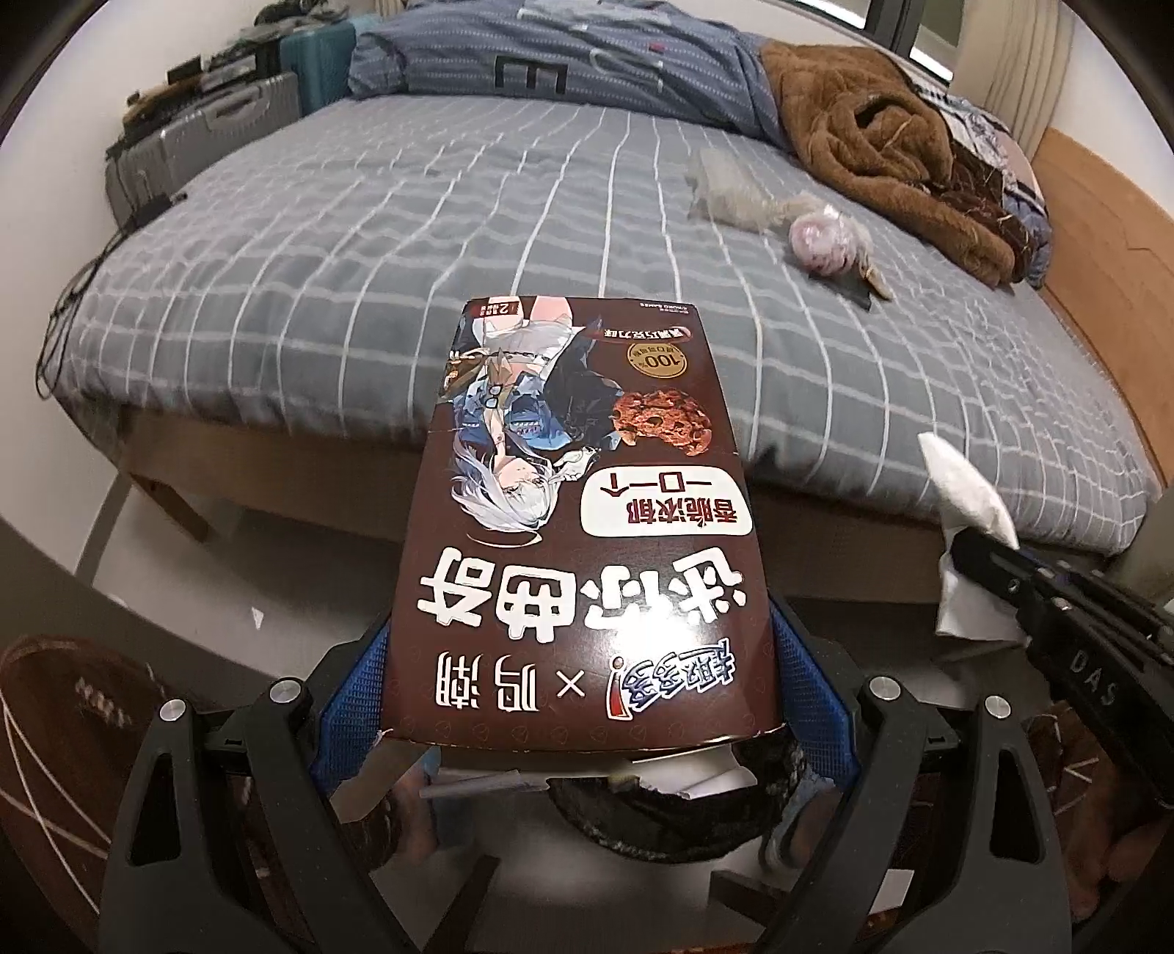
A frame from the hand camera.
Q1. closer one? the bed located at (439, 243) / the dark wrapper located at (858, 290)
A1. bed

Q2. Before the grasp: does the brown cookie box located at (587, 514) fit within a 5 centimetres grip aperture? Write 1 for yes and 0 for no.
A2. 0

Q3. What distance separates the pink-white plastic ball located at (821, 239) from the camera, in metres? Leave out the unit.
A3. 0.301

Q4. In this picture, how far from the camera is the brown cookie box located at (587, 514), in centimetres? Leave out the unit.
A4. 10.8

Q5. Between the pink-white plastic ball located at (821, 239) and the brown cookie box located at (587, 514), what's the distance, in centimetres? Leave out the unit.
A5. 34.8

